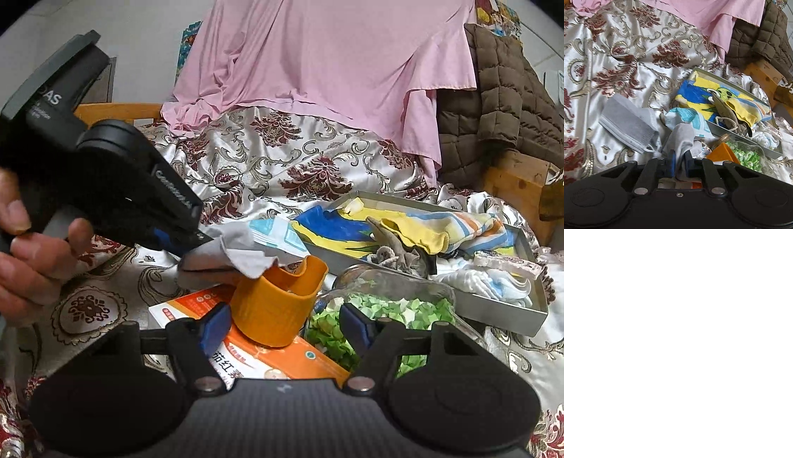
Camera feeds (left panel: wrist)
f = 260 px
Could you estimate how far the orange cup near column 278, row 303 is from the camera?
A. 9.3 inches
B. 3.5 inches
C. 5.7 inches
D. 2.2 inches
C.
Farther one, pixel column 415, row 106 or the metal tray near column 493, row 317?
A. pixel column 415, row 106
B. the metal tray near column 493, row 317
A.
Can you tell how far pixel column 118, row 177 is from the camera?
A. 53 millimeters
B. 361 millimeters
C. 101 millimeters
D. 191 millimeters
C.
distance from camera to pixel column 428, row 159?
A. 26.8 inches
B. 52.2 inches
A.
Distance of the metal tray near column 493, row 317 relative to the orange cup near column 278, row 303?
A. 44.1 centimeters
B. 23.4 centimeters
B.
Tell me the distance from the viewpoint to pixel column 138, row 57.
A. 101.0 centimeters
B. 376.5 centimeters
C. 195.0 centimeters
A.
